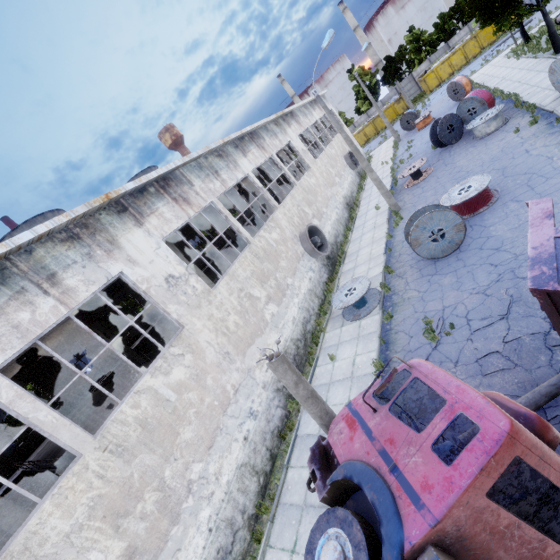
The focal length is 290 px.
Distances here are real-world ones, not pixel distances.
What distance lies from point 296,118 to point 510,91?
52.2ft

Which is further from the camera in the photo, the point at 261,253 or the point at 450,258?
the point at 261,253

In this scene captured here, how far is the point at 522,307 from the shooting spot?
25.9ft

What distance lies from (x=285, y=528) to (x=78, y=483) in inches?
212

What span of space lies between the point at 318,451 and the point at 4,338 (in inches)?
283

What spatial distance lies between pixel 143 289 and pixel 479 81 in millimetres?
37390

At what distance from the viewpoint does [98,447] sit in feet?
22.1

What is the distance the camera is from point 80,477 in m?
6.32

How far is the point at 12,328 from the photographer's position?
257 inches

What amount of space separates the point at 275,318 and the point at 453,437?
771 cm

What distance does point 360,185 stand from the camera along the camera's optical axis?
94.9 feet

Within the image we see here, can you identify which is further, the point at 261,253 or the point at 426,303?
the point at 261,253

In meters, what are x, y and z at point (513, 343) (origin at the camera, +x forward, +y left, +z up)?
(7.26, -5.87, -1.61)

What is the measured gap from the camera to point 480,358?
756cm

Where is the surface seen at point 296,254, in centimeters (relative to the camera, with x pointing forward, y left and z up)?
(1622, -93, 145)

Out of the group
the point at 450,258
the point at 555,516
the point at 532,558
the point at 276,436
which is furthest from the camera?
the point at 450,258

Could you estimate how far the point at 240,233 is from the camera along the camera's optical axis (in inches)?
539

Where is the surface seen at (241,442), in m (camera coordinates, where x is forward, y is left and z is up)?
(9.33, 1.24, -5.27)

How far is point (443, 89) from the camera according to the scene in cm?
3813

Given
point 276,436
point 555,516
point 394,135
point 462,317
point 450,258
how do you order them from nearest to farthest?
1. point 555,516
2. point 462,317
3. point 276,436
4. point 450,258
5. point 394,135

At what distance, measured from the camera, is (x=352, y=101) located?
78.4 m

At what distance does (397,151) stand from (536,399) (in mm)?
30413
